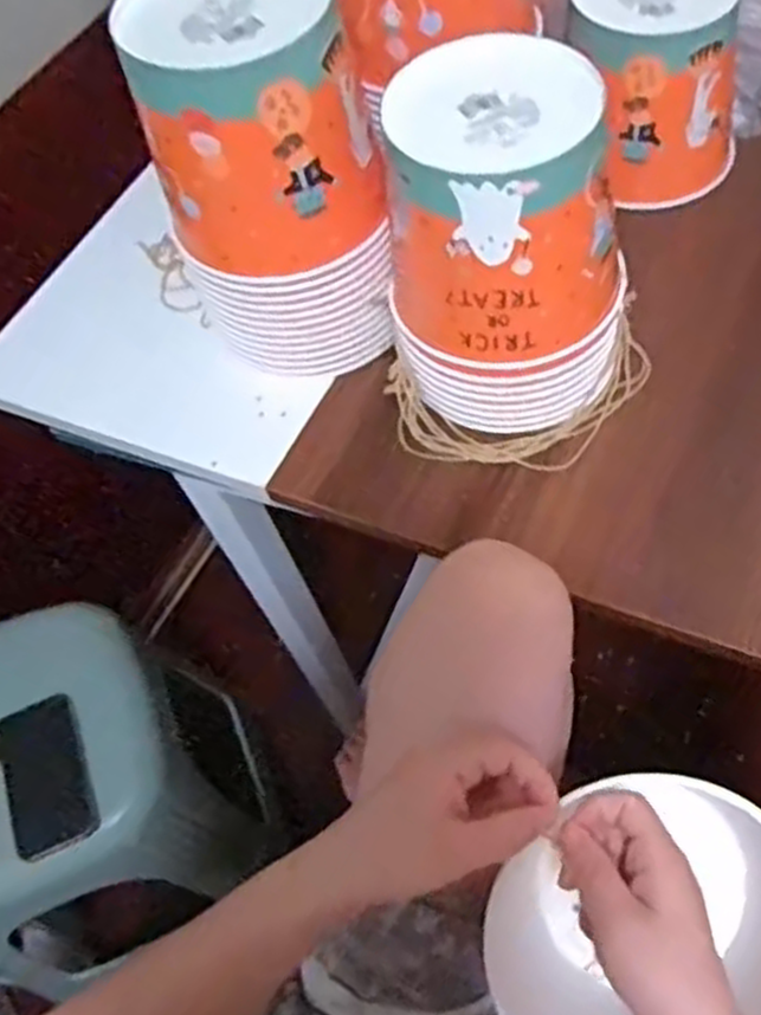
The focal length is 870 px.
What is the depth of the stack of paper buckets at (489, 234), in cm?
57.6
